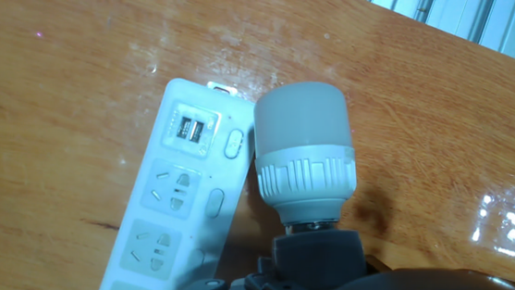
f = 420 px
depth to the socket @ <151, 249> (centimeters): 28
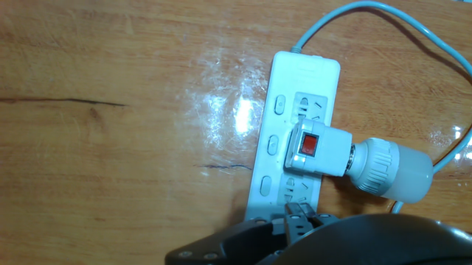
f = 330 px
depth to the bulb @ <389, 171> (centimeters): 27
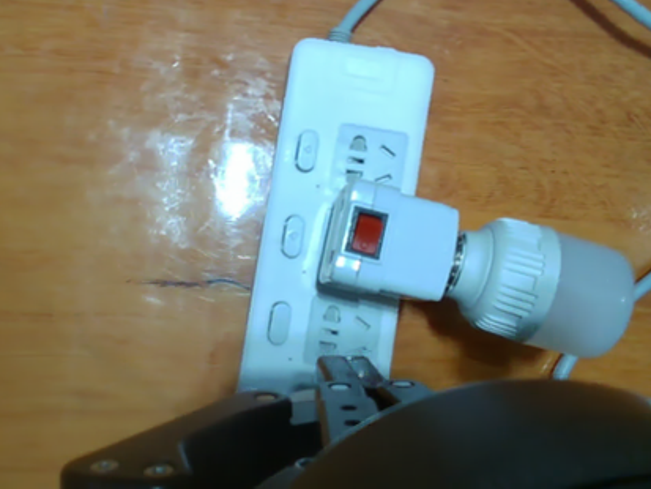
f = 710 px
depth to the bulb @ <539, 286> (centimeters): 28
